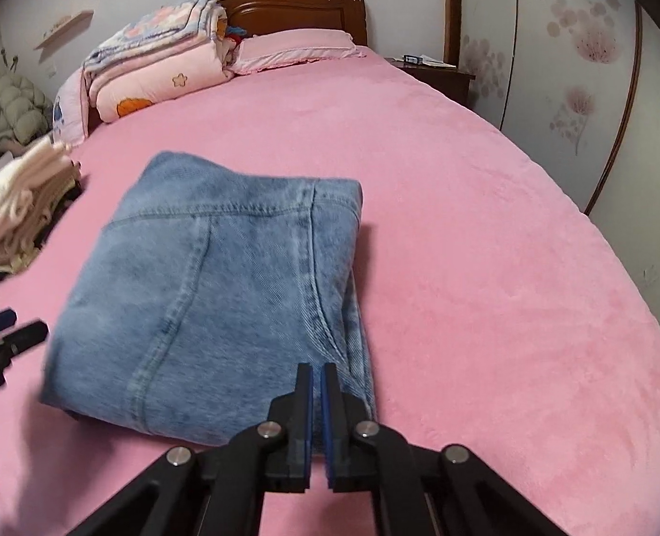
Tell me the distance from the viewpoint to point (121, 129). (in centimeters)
80
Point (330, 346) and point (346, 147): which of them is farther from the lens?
point (346, 147)
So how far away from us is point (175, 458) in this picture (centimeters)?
6
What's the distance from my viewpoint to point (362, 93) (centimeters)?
68
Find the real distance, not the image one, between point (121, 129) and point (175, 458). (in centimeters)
121
